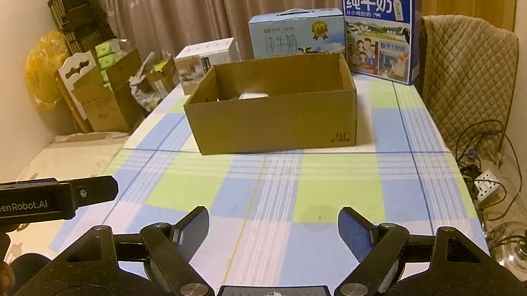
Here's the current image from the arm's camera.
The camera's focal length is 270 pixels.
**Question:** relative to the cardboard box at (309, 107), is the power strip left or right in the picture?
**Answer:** right

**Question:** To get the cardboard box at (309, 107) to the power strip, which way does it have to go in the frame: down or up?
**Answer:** down

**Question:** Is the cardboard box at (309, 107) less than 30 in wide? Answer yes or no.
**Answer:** yes

